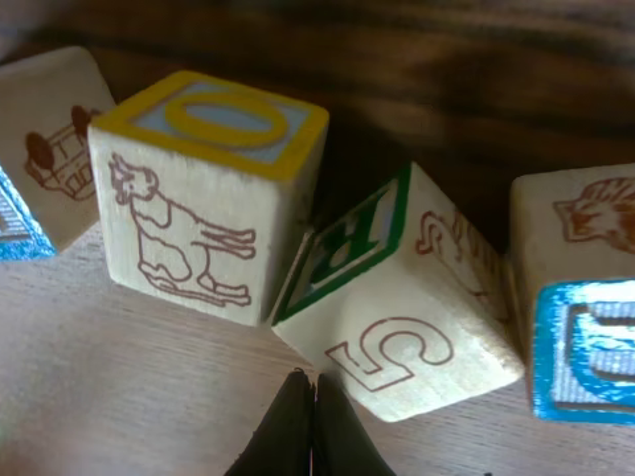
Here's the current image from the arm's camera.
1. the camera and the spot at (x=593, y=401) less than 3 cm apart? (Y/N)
N
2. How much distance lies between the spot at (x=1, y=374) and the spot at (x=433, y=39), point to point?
Looks like 20.8 cm.
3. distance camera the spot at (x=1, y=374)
I'd say 17.8 cm.
